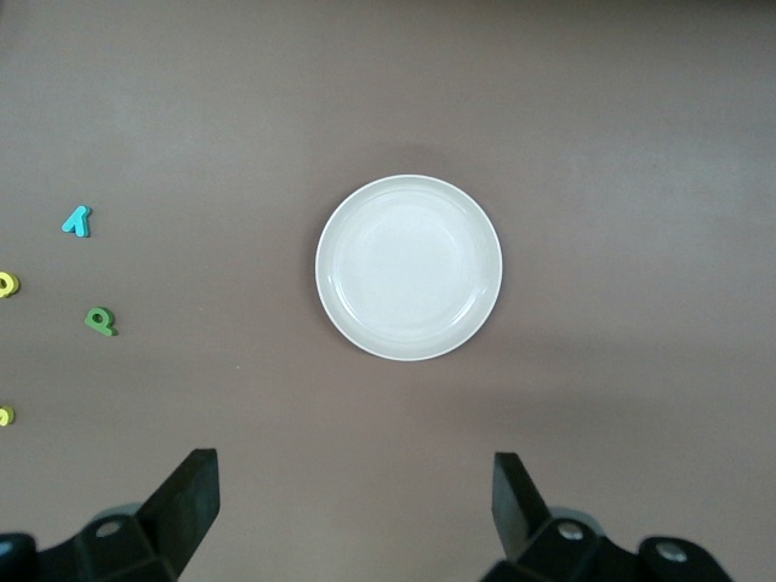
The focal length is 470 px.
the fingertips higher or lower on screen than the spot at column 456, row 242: lower
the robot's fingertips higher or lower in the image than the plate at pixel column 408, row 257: lower
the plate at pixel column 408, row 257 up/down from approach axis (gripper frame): 5.7 cm up
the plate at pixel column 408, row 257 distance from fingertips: 36.5 cm
